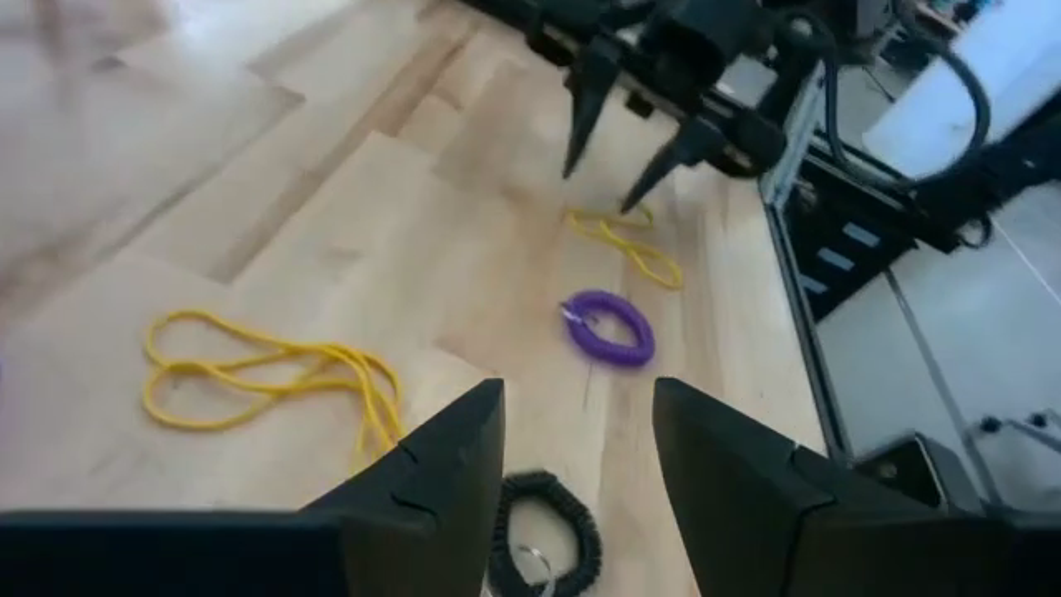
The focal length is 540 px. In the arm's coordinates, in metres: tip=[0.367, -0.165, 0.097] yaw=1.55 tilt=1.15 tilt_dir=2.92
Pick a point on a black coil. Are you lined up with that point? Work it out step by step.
Black coil: pixel (536, 486)
Where the gripper would land, going straight down: (432, 564)
Gap right in the picture ≈ 0.036 m
Gap up in the picture ≈ 0.032 m
Picture right, in the arm's axes = (cos(yaw), sin(yaw)) = (cos(1.55), sin(1.55)) = (0.021, 1.000)
Picture up, in the arm's axes = (-sin(yaw), cos(yaw)) = (-1.000, 0.021)
Move = gap right * picture right + gap up * picture up = 0.036 * (0.021, 1.000) + 0.032 * (-1.000, 0.021) = (-0.031, 0.037) m
Target = tip + move = (0.367, -0.165) + (-0.031, 0.037) = (0.336, -0.128) m
Length of the move = sqrt((-0.031)^2 + 0.037^2) = 0.048 m
Lined up (within 0.02 m)? 0.048 >= 0.02, so no
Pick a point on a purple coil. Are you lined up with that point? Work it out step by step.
Purple coil: pixel (594, 300)
Where the gripper would land, going straight down: (432, 564)
Gap right in the picture ≈ 0.073 m
Gap up in the picture ≈ 0.150 m
Picture right, in the arm's axes = (cos(yaw), sin(yaw)) = (cos(1.55), sin(1.55)) = (0.021, 1.000)
Picture up, in the arm's axes = (-sin(yaw), cos(yaw)) = (-1.000, 0.021)
Move = gap right * picture right + gap up * picture up = 0.073 * (0.021, 1.000) + 0.150 * (-1.000, 0.021) = (-0.148, 0.076) m
Target = tip + move = (0.367, -0.165) + (-0.148, 0.076) = (0.219, -0.089) m
Length of the move = sqrt((-0.148)^2 + 0.076^2) = 0.166 m
Lined up (within 0.02 m)? 0.166 >= 0.02, so no
